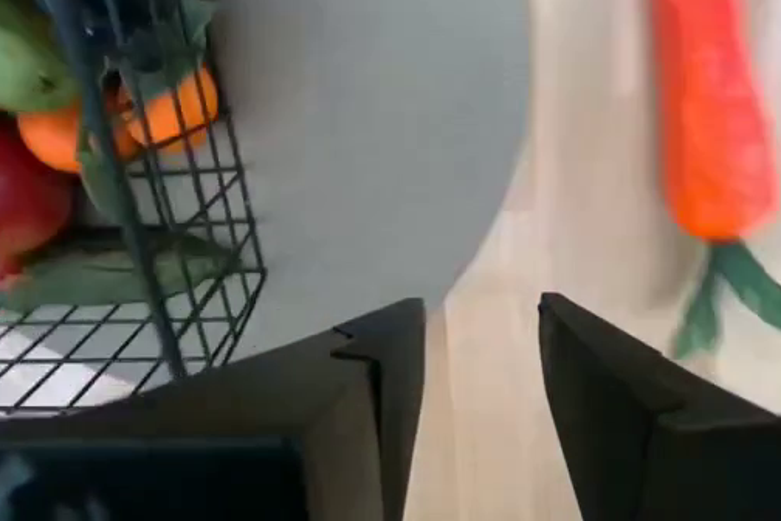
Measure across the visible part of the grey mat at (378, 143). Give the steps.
Real size ≈ 11.1 cm
Opposite edges: (243, 157), (523, 130)
Size in pixels = sqrt((523 - 243)^2 + (157 - 130)^2) = 281 px
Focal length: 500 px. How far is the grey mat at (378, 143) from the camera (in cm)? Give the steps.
Depth = focal length * real size / size in pixels = 500 * 11.1 / 281 = 19.8 cm
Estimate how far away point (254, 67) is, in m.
0.19
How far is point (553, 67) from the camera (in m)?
0.17
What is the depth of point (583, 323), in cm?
9.2
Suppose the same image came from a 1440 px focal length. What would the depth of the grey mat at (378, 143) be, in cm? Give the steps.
Depth = focal length * real size / size in pixels = 1440 * 11.1 / 281 = 56.9 cm
